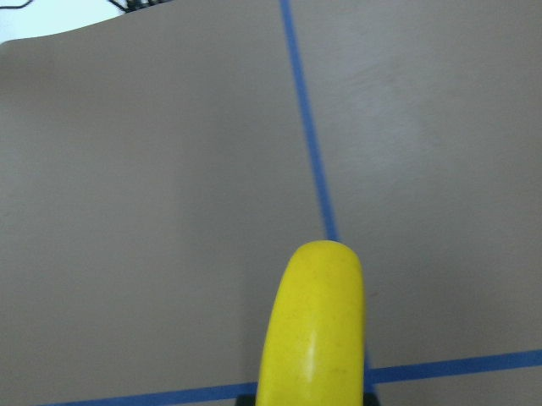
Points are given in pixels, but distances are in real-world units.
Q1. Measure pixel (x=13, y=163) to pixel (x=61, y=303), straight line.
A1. 188 mm.

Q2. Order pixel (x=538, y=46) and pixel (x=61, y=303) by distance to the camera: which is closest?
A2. Pixel (x=538, y=46).

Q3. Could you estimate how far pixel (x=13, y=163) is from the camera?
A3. 454 mm.

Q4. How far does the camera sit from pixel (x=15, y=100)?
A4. 483 mm.

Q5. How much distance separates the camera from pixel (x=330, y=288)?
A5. 155 mm.

